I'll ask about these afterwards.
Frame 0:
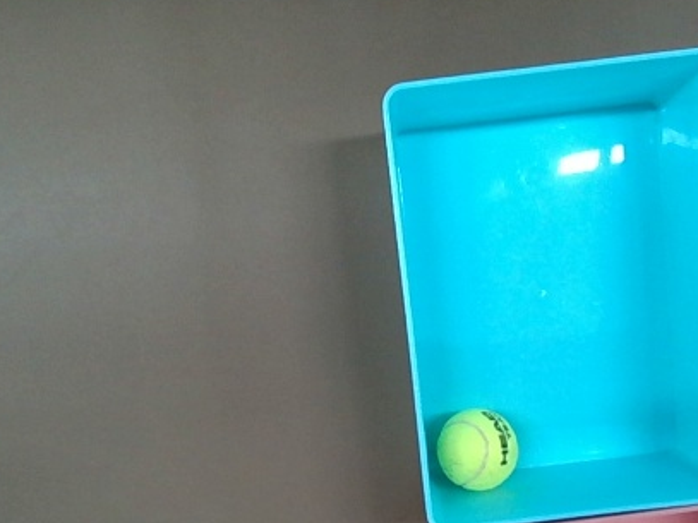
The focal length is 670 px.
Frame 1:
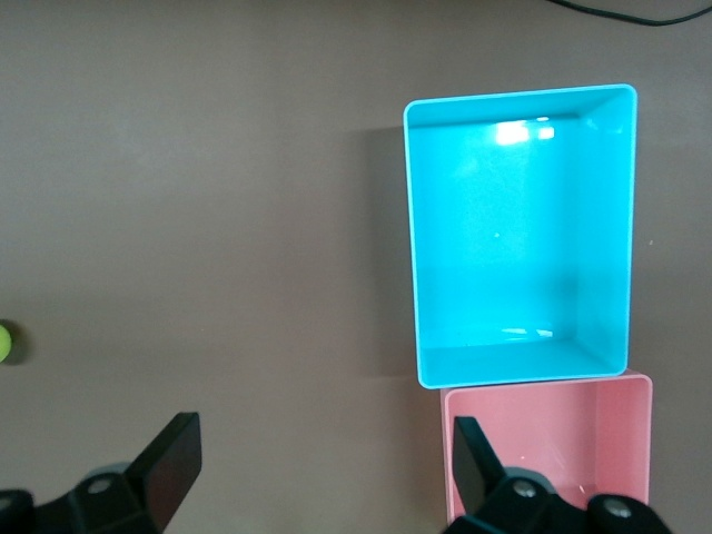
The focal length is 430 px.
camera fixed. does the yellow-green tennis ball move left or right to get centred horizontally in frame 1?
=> right
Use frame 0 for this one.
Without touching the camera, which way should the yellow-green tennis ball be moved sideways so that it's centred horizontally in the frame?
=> left
